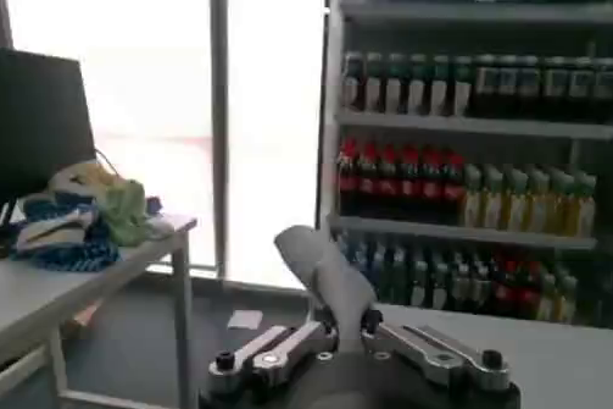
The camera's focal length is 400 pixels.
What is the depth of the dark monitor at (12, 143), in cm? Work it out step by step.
Real size ≈ 33.3 cm
Endpoints: (12, 50), (12, 200)
Size in the image = 200 - 50 = 150 px
Depth = focal length * real size / size in the image = 400 * 33.3 / 150 = 88.8 cm
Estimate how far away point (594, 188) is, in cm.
129.0
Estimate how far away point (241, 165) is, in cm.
212.4
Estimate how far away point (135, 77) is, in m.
2.107
